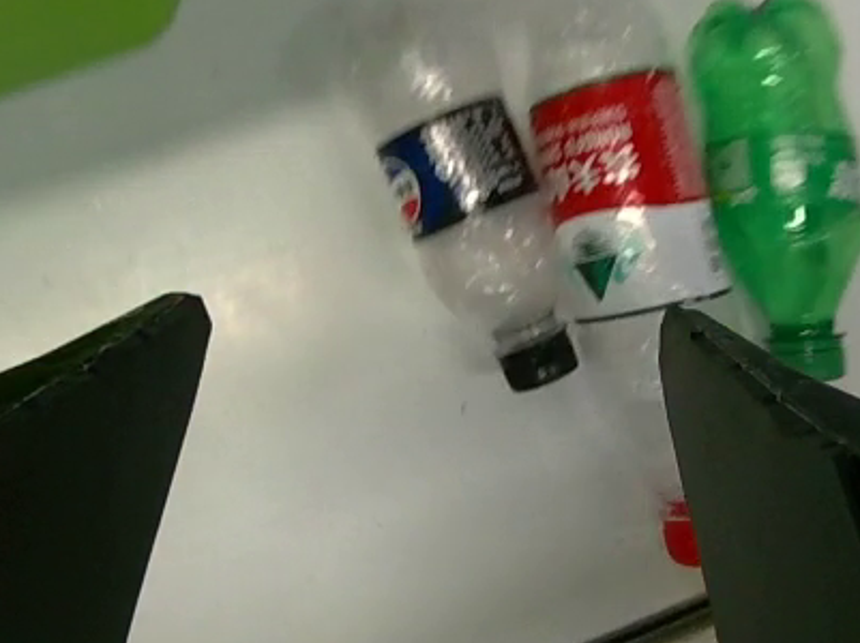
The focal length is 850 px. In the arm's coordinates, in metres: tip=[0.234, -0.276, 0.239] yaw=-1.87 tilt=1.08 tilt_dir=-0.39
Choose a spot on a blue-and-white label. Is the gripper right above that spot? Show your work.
Blue-and-white label: pixel (457, 166)
Where the gripper would land: (365, 359)
Error right in the picture: about 0.030 m
Error up in the picture: about 0.070 m
Picture right, in the arm's axes = (cos(yaw), sin(yaw)) = (cos(-1.87), sin(-1.87)) = (-0.295, -0.956)
Picture up, in the arm's axes = (-sin(yaw), cos(yaw)) = (0.956, -0.295)
Move = error right * picture right + error up * picture up = 0.030 * (-0.295, -0.956) + 0.070 * (0.956, -0.295) = (0.058, -0.049) m
Target = tip + move = (0.234, -0.276) + (0.058, -0.049) = (0.292, -0.325) m
Distance to move = sqrt(0.058^2 + (-0.049)^2) = 0.076 m
Lined up (within 0.02 m)? 0.076 >= 0.02, so no
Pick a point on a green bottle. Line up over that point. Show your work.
Green bottle: pixel (788, 189)
Where the gripper would land: (365, 359)
Error right in the picture: about 0.158 m
Error up in the picture: about 0.064 m
Picture right, in the arm's axes = (cos(yaw), sin(yaw)) = (cos(-1.87), sin(-1.87)) = (-0.295, -0.956)
Picture up, in the arm's axes = (-sin(yaw), cos(yaw)) = (0.956, -0.295)
Move = error right * picture right + error up * picture up = 0.158 * (-0.295, -0.956) + 0.064 * (0.956, -0.295) = (0.015, -0.170) m
Target = tip + move = (0.234, -0.276) + (0.015, -0.170) = (0.249, -0.446) m
Distance to move = sqrt(0.015^2 + (-0.170)^2) = 0.171 m
Already lined up (within 0.02 m)? 0.171 >= 0.02, so no
